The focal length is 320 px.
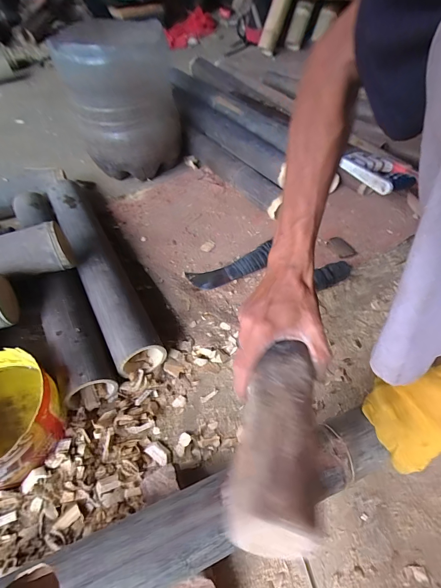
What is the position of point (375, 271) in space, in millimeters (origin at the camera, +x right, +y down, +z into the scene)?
(288, -42, 595)

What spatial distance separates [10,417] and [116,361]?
15.8 centimetres

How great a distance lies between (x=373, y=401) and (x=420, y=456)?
0.067m

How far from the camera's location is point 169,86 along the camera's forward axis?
0.945m

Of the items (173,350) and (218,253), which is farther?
(218,253)

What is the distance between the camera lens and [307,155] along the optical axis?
1.066 feet

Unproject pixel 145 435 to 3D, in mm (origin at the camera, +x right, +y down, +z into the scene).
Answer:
(-103, 195, 441)

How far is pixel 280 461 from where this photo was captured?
231 millimetres

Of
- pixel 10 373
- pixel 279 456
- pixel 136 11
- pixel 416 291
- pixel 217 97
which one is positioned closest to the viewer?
pixel 416 291

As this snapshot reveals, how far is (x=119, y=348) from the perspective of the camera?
45.2 cm

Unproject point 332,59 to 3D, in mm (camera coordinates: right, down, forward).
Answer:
(105, -220, 300)

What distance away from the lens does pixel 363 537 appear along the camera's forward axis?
0.363 m

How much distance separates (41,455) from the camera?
0.392 meters

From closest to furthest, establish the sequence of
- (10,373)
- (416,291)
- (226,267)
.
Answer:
(416,291)
(10,373)
(226,267)

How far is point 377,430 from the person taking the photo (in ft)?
1.167

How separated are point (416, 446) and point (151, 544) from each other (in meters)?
0.281

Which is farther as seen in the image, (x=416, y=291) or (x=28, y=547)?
(x=28, y=547)

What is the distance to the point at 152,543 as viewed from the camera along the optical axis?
289 millimetres

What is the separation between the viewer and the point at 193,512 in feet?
1.003

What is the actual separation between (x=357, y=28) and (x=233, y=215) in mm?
457

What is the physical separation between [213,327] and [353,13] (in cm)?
41.3

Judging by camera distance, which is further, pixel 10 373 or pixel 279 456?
pixel 10 373

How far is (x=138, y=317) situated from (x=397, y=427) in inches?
14.05
